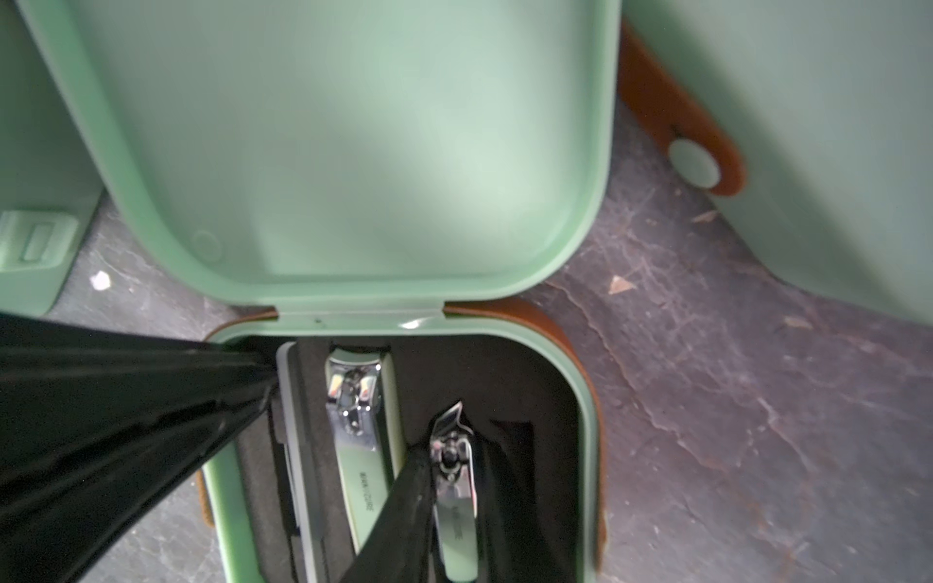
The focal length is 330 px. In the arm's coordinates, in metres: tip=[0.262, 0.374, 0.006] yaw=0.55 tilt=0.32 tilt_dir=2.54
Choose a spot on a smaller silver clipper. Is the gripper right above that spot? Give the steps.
Smaller silver clipper: pixel (455, 485)
Spot straight below the gripper: (461, 470)
Offset right in the image ≈ 0.000 m
Offset up in the image ≈ 0.001 m
Image right, in the arm's axes = (cos(yaw), sin(yaw)) = (cos(0.55), sin(0.55)) = (0.853, 0.523)
Image up, in the arm's axes = (-sin(yaw), cos(yaw)) = (-0.523, 0.853)
Move = offset right · image right + offset up · image up = 0.000 · (0.853, 0.523) + 0.001 · (-0.523, 0.853) = (-0.001, 0.001) m
Goal = tip + move = (0.262, 0.374) + (-0.001, 0.001) = (0.261, 0.375) m
Distance to move = √((-0.001)² + 0.001²) = 0.001 m
Lined up (within 0.02 m)? 0.001 < 0.02, so yes
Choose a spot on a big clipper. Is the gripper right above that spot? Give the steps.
Big clipper: pixel (361, 445)
Spot straight below the gripper: (461, 470)
Offset right in the image ≈ -0.026 m
Offset up in the image ≈ 0.011 m
Image right, in the arm's axes = (cos(yaw), sin(yaw)) = (cos(0.55), sin(0.55)) = (0.853, 0.523)
Image up, in the arm's axes = (-sin(yaw), cos(yaw)) = (-0.523, 0.853)
Move = offset right · image right + offset up · image up = -0.026 · (0.853, 0.523) + 0.011 · (-0.523, 0.853) = (-0.028, -0.004) m
Goal = tip + move = (0.262, 0.374) + (-0.028, -0.004) = (0.234, 0.370) m
Distance to move = √((-0.028)² + (-0.004)²) = 0.028 m
Lined up (within 0.02 m)? 0.028 ≥ 0.02, so no
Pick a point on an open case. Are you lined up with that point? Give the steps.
Open case: pixel (353, 151)
Spot straight below the gripper: (461, 470)
Offset right in the image ≈ -0.021 m
Offset up in the image ≈ 0.080 m
Image right, in the arm's axes = (cos(yaw), sin(yaw)) = (cos(0.55), sin(0.55)) = (0.853, 0.523)
Image up, in the arm's axes = (-sin(yaw), cos(yaw)) = (-0.523, 0.853)
Move = offset right · image right + offset up · image up = -0.021 · (0.853, 0.523) + 0.080 · (-0.523, 0.853) = (-0.060, 0.057) m
Goal = tip + move = (0.262, 0.374) + (-0.060, 0.057) = (0.202, 0.431) m
Distance to move = √((-0.060)² + 0.057²) = 0.083 m
Lined up (within 0.02 m)? 0.083 ≥ 0.02, so no
